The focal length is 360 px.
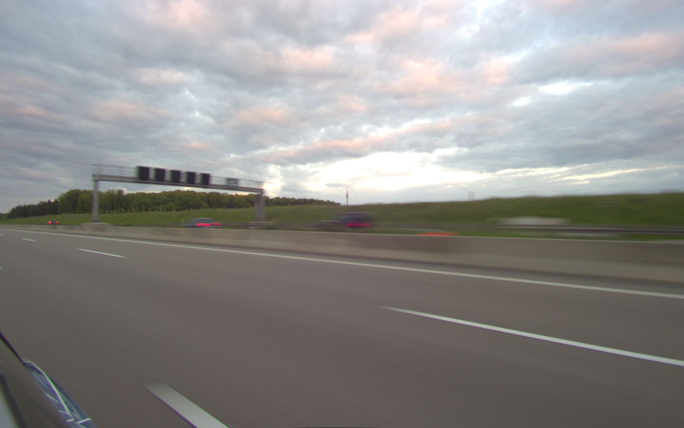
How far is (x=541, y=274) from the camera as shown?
8268 millimetres

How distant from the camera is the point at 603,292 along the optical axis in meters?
6.42

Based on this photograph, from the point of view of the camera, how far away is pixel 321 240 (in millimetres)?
13471

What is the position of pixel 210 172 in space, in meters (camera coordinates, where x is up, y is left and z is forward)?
(4.92, 15.84, 44.51)

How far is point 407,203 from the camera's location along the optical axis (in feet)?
133

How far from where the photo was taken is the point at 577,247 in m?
8.16

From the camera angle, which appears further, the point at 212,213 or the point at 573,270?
the point at 212,213

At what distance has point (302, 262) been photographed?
1143cm

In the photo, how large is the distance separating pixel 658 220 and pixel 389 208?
22958 millimetres

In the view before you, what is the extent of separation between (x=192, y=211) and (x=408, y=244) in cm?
7112

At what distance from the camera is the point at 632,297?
19.7 ft

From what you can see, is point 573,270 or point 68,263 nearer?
point 573,270

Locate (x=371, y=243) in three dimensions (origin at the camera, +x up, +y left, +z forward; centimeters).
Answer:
(-101, -117, 1192)

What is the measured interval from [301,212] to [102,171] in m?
23.7

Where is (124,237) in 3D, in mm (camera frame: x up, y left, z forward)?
(-1790, 16011, 26836)

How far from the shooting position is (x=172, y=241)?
21316 mm

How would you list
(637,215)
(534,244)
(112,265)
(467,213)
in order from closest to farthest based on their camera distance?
1. (534,244)
2. (112,265)
3. (637,215)
4. (467,213)

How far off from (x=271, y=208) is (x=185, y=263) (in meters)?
46.4

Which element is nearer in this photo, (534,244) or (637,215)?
(534,244)

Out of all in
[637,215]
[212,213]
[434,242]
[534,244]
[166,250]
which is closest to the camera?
[534,244]

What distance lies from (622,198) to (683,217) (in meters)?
4.21

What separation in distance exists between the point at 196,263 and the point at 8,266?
5.95 m

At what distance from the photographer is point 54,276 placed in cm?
934
